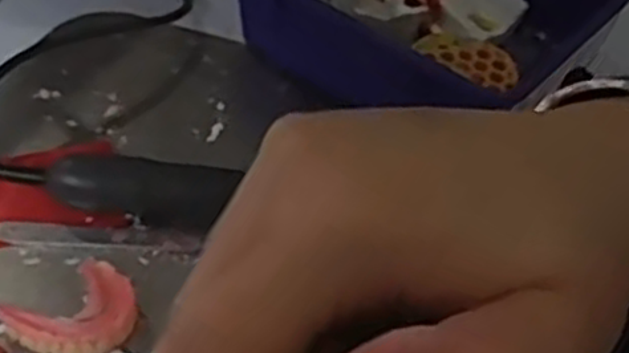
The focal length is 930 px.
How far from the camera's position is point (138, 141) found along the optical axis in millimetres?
469

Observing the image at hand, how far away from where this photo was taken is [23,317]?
15.02 inches

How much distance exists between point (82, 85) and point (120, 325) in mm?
165

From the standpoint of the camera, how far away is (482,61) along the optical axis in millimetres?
495

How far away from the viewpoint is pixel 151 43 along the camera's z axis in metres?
0.52

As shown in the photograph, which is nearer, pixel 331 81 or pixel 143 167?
pixel 143 167

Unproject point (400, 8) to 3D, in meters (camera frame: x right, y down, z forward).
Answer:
(0.047, -0.093, 0.517)

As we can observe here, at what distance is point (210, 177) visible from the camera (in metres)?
0.44

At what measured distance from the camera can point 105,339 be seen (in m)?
0.38

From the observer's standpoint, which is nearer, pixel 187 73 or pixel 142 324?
pixel 142 324

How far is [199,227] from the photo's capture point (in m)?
0.44

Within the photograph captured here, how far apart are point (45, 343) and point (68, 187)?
0.265ft

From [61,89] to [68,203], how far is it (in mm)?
89

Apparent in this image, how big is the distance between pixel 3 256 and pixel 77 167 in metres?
0.05

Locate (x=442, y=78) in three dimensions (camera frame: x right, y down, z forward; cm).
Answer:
(5.8, -4.5, 43.1)

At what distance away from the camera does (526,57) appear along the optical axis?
54.6cm

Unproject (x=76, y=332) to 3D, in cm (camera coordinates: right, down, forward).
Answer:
(-9.9, 6.5, 37.7)

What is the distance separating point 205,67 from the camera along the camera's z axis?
0.51 metres

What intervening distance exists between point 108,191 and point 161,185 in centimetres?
2.5

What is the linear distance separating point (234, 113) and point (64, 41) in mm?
113

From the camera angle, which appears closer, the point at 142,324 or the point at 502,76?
the point at 142,324
